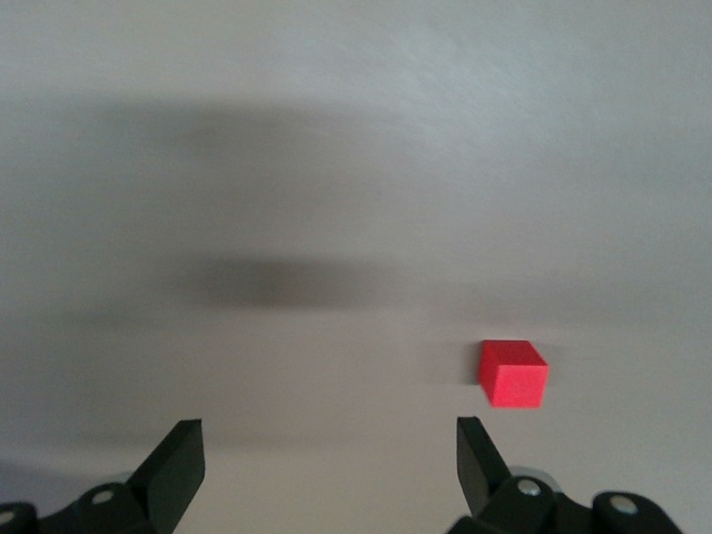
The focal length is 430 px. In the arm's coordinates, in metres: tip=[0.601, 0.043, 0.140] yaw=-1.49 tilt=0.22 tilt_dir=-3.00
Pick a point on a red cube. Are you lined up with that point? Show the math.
Red cube: at (513, 373)
Going straight down, the gripper lands at: (338, 288)
Error right in the image ≈ 0.117 m
Error up in the image ≈ -0.054 m
Image right, in the arm's axes = (cos(yaw), sin(yaw)) = (cos(-1.49), sin(-1.49)) = (0.081, -0.997)
Image up, in the arm's axes = (-sin(yaw), cos(yaw)) = (0.997, 0.081)
Move = error right × image right + error up × image up = 0.117 × (0.081, -0.997) + (-0.054) × (0.997, 0.081) = (-0.044, -0.121) m
Goal = tip + move = (0.601, 0.043) + (-0.044, -0.121) = (0.557, -0.078) m
Length of the move = √((-0.044)² + (-0.121)²) = 0.129 m
Lined up (within 0.02 m)? 0.129 ≥ 0.02, so no
